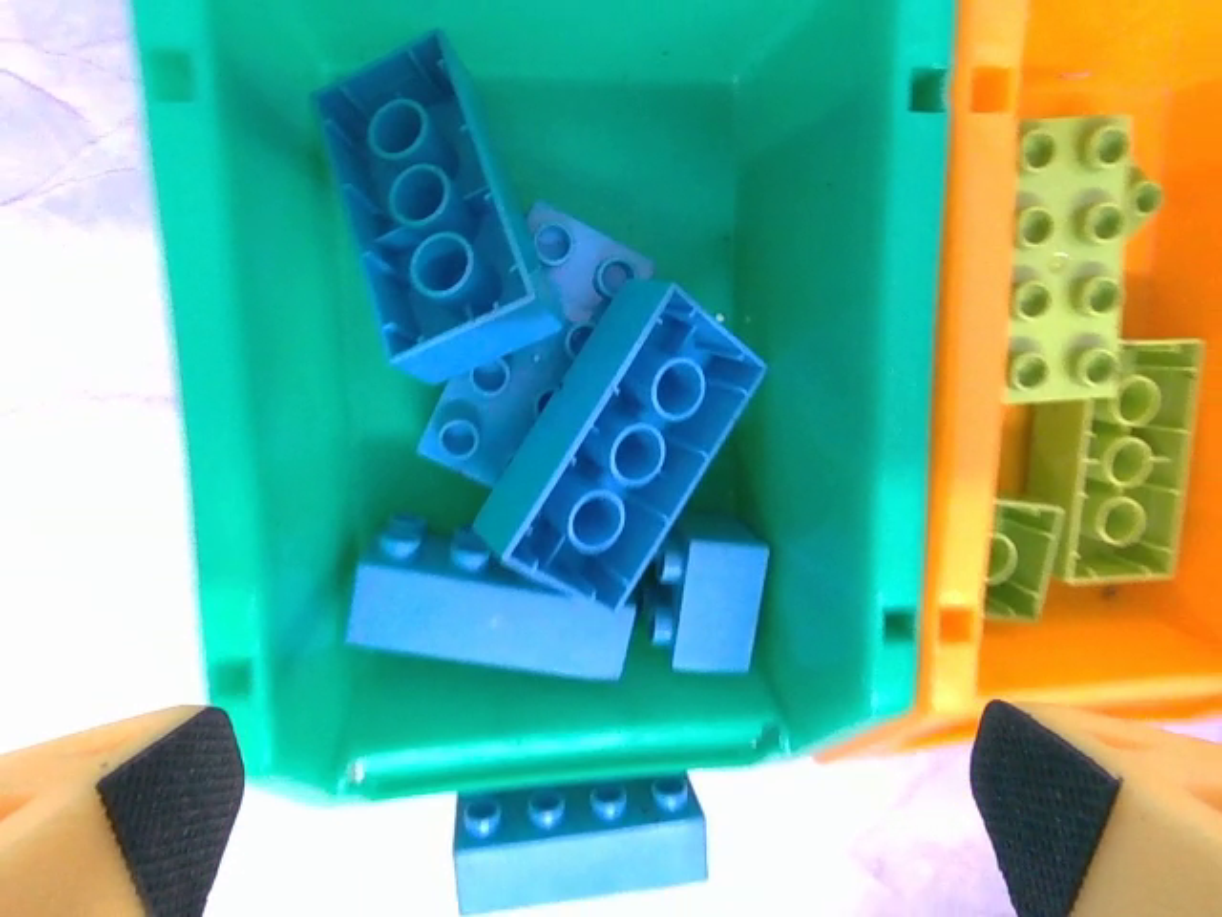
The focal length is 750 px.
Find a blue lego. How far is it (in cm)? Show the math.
Position in the image: (575, 841)
Opposite edges: (455, 855), (704, 832)
Size in pixels = √((704 - 455)² + (855 - 832)²) = 250 px
True size ≈ 6.2 cm
Depth = focal length × true size / size in pixels = 750 × 6.2 / 250 = 18.6 cm
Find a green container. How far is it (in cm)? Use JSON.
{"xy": [757, 142], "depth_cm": 17.4}
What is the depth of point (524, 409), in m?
0.172
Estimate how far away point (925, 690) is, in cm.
13.4
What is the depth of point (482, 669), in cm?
17.7
